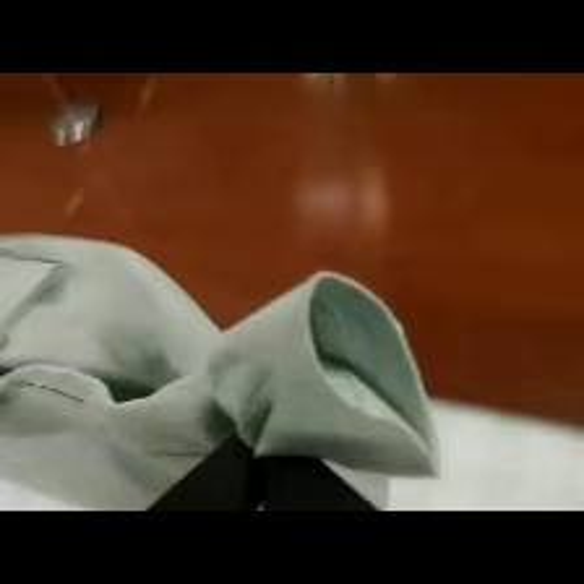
Find the distance between pixel [332, 494] and the camera.
14.4 cm
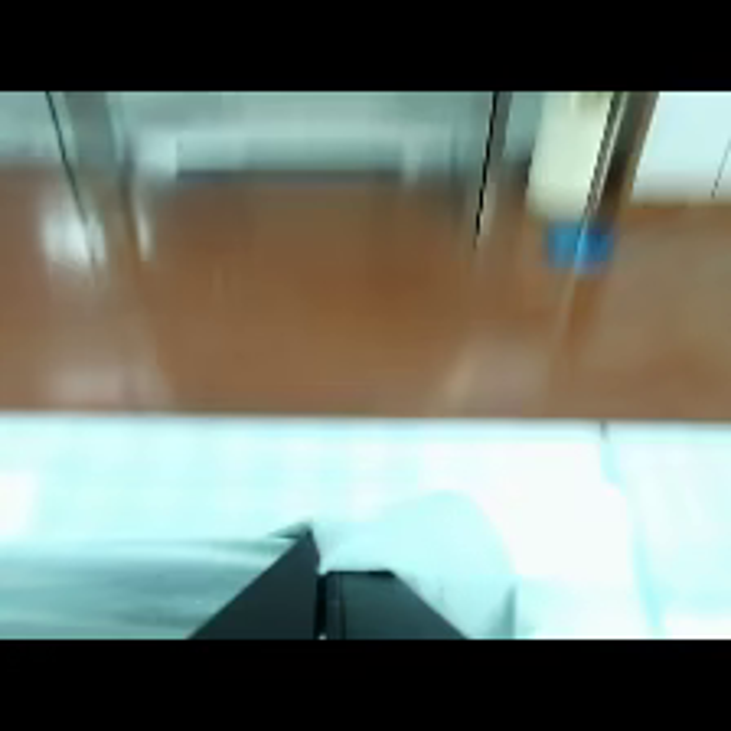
Find the distance between pixel [373, 598] and the camera.
14.9 cm
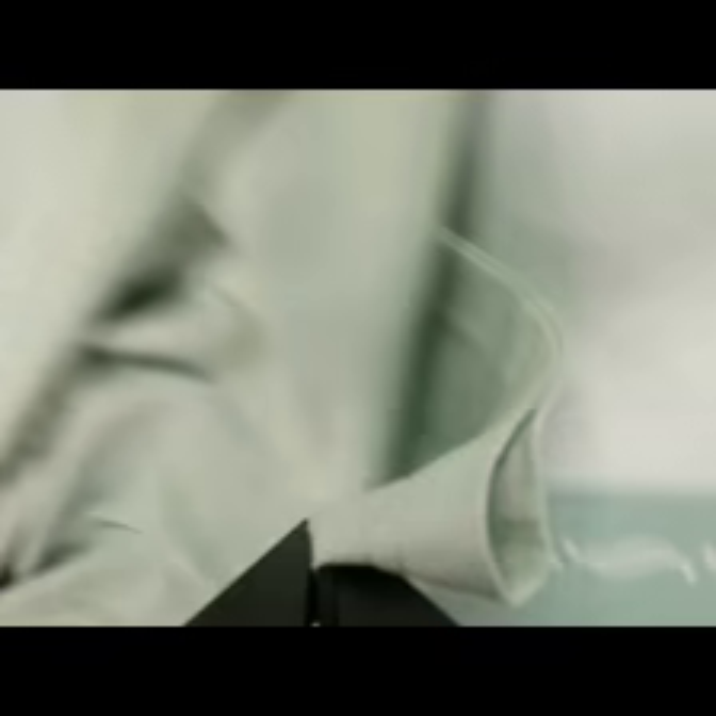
Find the distance between pixel [602, 311] and the camera.
17.8 cm
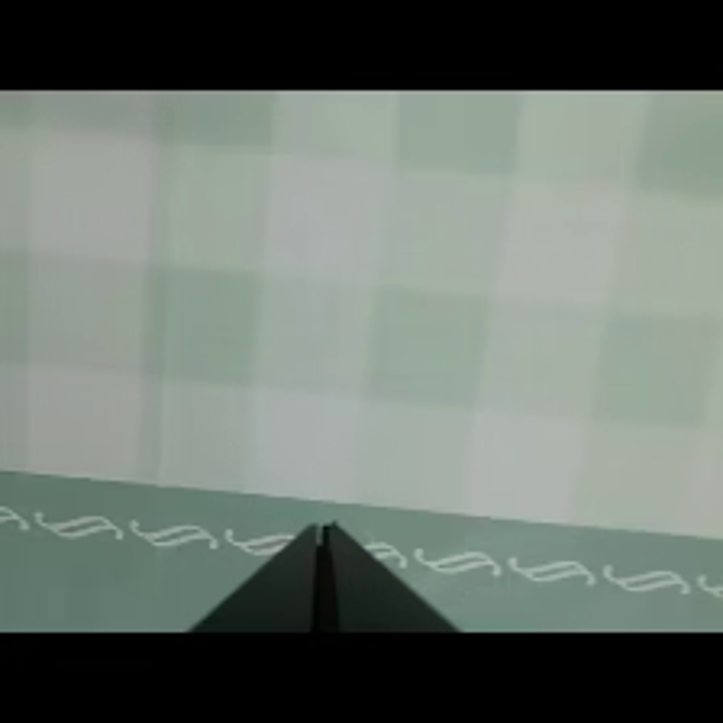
Find the distance between pixel [246, 179] and the camera.
25.6 cm
